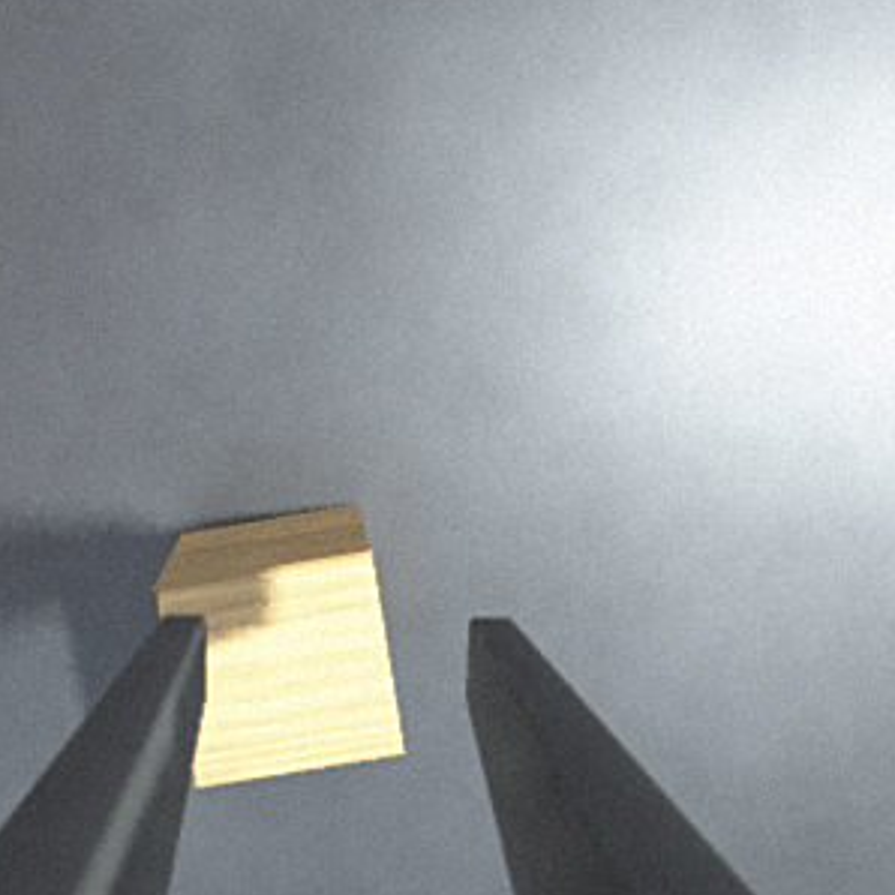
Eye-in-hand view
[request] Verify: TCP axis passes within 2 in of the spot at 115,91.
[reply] No.
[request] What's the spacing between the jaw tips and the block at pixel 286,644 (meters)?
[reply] 0.052 m, roughly.
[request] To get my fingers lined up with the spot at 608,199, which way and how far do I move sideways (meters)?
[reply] Maybe 0.065 m right.
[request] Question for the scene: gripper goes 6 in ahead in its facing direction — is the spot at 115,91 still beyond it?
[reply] No.
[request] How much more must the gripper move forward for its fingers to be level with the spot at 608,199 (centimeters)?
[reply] 9.8 cm more.
